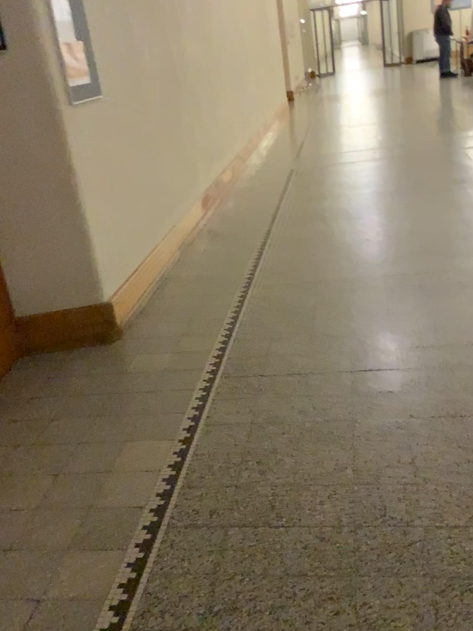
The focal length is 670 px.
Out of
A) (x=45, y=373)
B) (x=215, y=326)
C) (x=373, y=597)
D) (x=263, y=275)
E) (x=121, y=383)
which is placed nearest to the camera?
(x=373, y=597)

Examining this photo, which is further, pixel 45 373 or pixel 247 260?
pixel 247 260

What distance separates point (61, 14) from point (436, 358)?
255 centimetres

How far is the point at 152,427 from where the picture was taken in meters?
2.74

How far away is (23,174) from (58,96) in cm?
43

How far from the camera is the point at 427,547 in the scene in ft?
6.26

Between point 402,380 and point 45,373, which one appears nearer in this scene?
point 402,380

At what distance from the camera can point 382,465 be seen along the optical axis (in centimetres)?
229

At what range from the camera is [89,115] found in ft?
11.9

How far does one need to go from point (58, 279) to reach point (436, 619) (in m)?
2.54

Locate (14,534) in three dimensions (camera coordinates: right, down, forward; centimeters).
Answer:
(-73, 72, 222)

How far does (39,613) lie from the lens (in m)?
1.89

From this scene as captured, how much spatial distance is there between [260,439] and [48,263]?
1615 mm

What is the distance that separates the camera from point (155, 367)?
326cm

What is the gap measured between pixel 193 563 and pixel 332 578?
0.41 m

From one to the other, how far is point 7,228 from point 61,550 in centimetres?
186

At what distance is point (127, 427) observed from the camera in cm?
277

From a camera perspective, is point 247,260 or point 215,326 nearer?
point 215,326

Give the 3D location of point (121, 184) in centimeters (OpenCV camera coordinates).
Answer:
(-71, -81, 408)

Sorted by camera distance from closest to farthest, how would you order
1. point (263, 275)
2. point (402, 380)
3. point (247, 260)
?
point (402, 380)
point (263, 275)
point (247, 260)

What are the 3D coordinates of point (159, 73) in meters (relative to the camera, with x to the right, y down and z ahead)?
(-0.58, -1.80, 4.92)

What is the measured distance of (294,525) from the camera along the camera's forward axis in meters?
2.08

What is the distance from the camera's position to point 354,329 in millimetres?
3322
